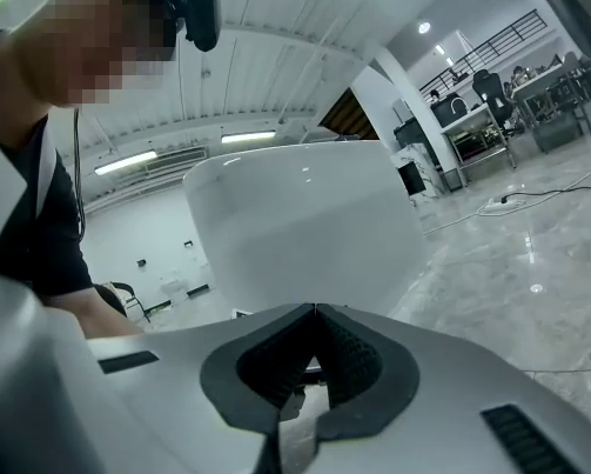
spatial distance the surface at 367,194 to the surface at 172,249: 4360 mm
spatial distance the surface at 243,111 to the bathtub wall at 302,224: 3670 mm
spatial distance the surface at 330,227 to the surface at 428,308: 365 mm
